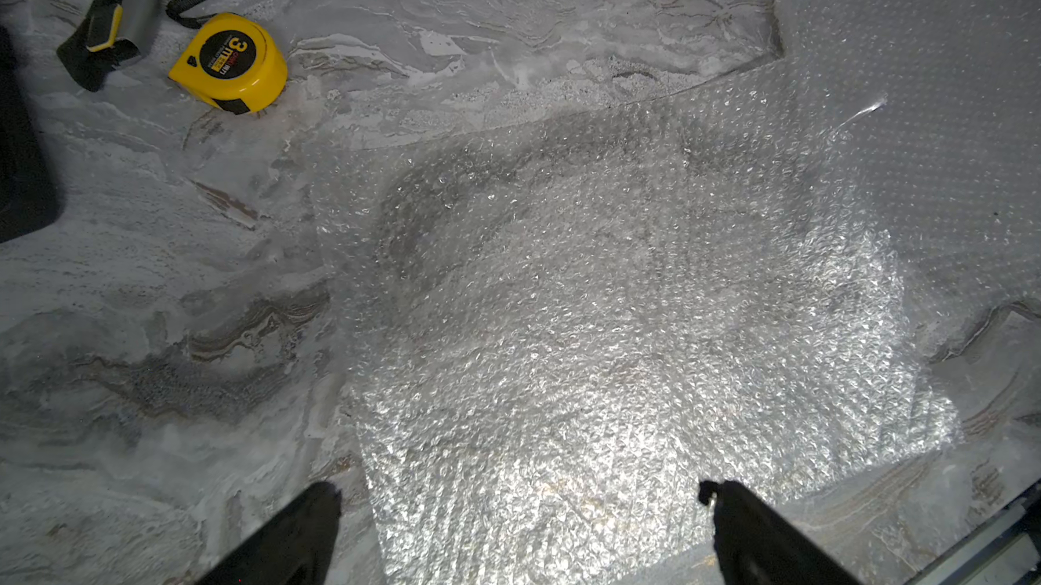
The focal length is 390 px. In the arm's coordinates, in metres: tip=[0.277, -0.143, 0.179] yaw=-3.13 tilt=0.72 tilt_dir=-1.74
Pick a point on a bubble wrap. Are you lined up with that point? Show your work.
Bubble wrap: pixel (614, 351)
Going straight down, the gripper lands at: (491, 434)
Gap right in the image ≈ 0.087 m
Gap up in the image ≈ 0.052 m
Image right, in the arm's axes = (cos(yaw), sin(yaw)) = (cos(-3.13), sin(-3.13)) = (-1.000, -0.012)
Image up, in the arm's axes = (-sin(yaw), cos(yaw)) = (0.012, -1.000)
Move = gap right · image right + gap up · image up = 0.087 · (-1.000, -0.012) + 0.052 · (0.012, -1.000) = (-0.086, -0.053) m
New position = tip + move = (0.277, -0.143) + (-0.086, -0.053) = (0.191, -0.196) m
Length of the move = √((-0.086)² + (-0.053)²) = 0.101 m
Lined up (within 0.02 m)? 0.101 ≥ 0.02, so no
